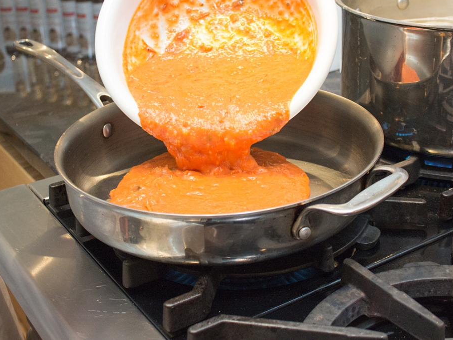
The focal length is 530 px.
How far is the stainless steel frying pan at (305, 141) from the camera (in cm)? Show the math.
Edges: (16, 43), (406, 181)
Real span: about 39.8 cm
Span in the image = sqrt((406 - 16)^2 + (181 - 43)^2) = 414 px
Depth = focal length * real span / span in the image = 530 * 39.8 / 414 = 51.0 cm
